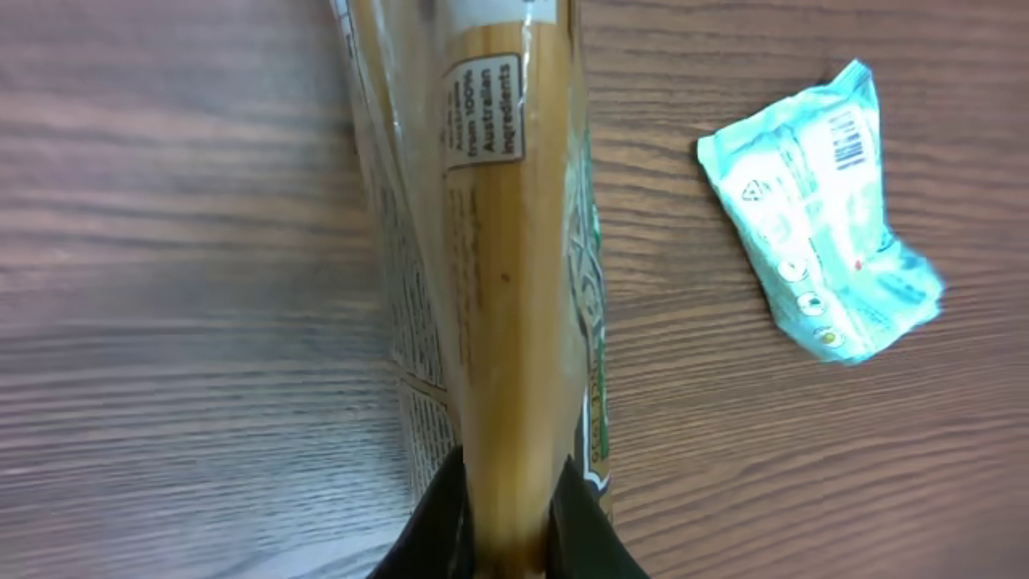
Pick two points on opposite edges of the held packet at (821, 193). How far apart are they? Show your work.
Real span ≈ 12.1 cm
Endpoints: (778, 101), (893, 343)
Apparent span = √((893 − 778)² + (343 − 101)²) = 268 px
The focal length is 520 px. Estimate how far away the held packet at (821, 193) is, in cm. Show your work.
Depth = focal length × real span ÷ apparent span = 520 × 12.1 ÷ 268 = 23.5 cm
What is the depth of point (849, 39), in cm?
24.5
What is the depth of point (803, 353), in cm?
26.8
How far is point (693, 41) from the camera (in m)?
0.218
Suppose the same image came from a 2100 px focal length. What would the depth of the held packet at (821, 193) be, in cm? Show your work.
Depth = focal length × real span ÷ apparent span = 2100 × 12.1 ÷ 268 = 94.8 cm
